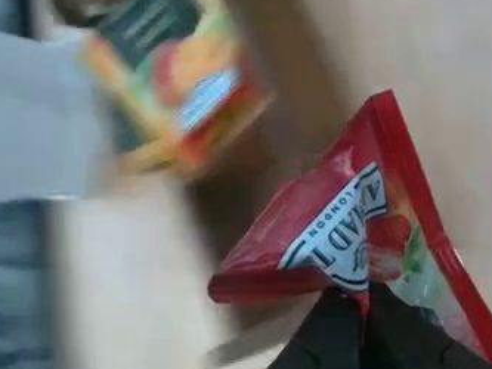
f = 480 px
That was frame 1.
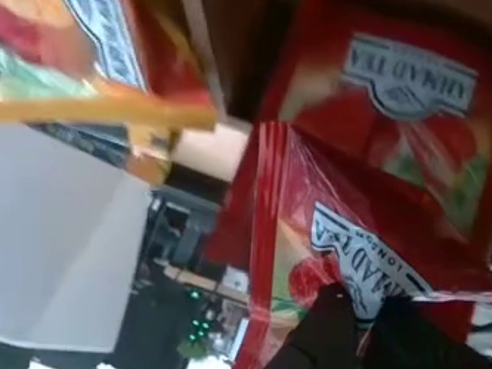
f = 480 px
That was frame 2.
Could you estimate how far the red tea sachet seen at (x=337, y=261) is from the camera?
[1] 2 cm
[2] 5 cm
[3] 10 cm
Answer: [3]
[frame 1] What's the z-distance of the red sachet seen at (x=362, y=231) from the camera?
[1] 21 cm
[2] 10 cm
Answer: [2]
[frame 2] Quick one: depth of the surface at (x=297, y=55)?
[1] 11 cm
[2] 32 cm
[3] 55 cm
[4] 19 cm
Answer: [1]
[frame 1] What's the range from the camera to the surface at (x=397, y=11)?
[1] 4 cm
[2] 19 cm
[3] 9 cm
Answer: [2]
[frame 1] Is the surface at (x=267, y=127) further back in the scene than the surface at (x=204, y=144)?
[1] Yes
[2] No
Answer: [1]
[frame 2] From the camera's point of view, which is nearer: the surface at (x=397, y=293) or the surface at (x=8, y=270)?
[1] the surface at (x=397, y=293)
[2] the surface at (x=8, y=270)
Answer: [1]
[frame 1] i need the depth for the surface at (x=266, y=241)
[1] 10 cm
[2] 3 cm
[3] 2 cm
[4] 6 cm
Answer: [1]
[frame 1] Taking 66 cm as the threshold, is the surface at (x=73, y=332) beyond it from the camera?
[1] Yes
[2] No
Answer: [2]
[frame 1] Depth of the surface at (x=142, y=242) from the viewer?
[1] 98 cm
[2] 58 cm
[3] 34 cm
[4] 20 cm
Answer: [3]
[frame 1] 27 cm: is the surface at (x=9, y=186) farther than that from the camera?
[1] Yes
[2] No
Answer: [1]
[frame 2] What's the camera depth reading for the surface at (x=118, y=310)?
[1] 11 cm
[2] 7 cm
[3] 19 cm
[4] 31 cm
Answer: [4]
